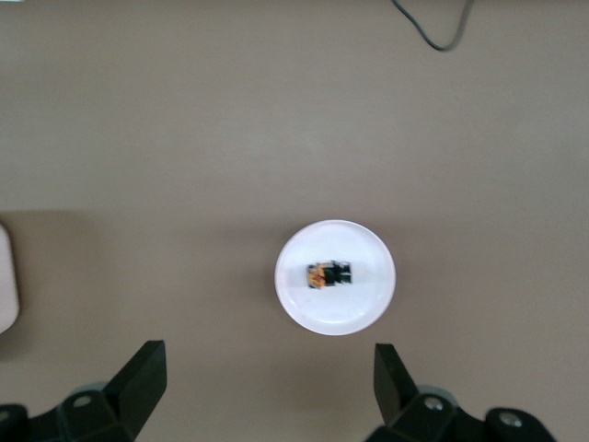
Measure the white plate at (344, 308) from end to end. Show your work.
True size: about 18.6 cm
Edge pixels: (275, 277), (395, 277)
Size in the image = 395 - 275 = 120 px
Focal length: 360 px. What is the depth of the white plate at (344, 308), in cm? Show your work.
Distance from the camera = focal length * true size / size in the image = 360 * 18.6 / 120 = 55.8 cm
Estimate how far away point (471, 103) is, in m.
0.532
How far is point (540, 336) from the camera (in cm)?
57.5
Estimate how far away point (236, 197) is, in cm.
55.9
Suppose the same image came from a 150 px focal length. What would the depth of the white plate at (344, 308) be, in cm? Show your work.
Distance from the camera = focal length * true size / size in the image = 150 * 18.6 / 120 = 23.2 cm
